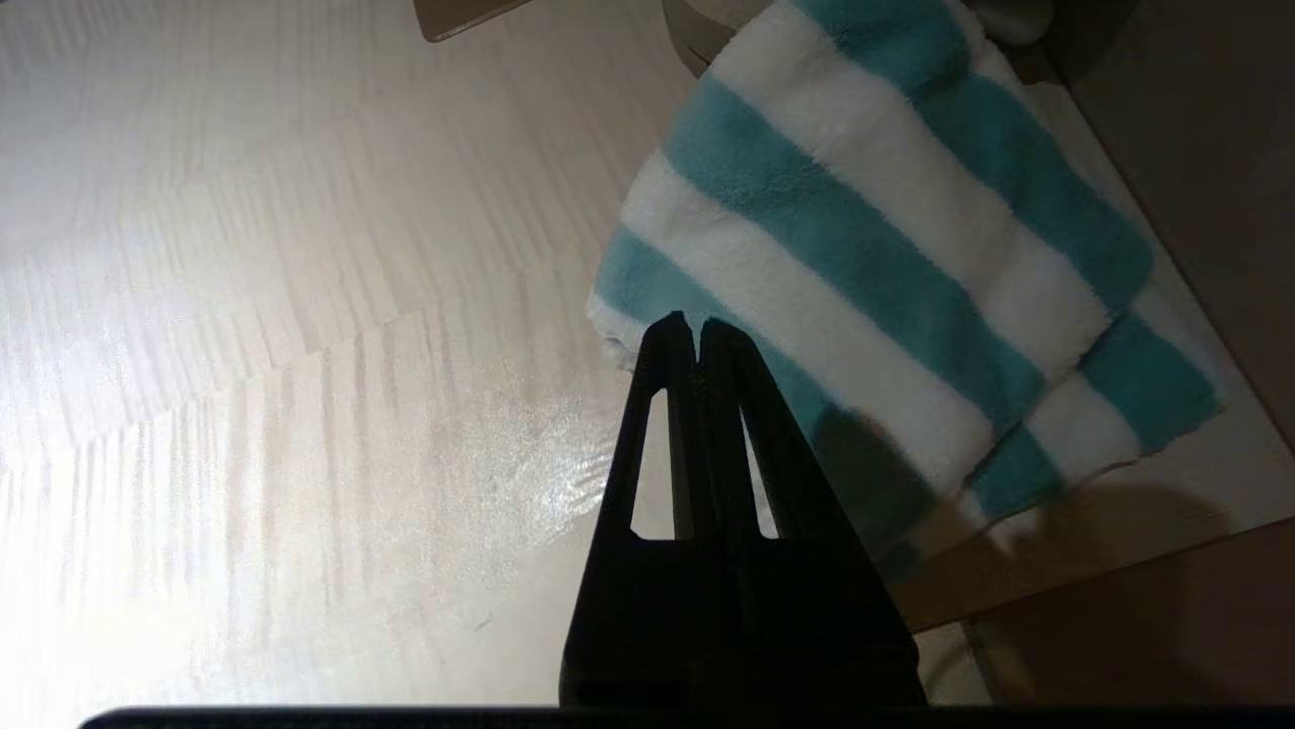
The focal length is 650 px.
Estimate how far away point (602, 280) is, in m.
0.254
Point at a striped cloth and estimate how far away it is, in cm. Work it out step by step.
Pixel: (865, 216)
Edges: (707, 73), (1036, 503)
Span in the image = √((1036 - 707)² + (503 - 73)²) = 541 px
Actual span ≈ 18.9 cm
Depth = focal length · actual span / span in the image = 650 · 18.9 / 541 = 22.7 cm
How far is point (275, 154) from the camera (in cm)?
36.3
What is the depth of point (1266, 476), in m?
0.233
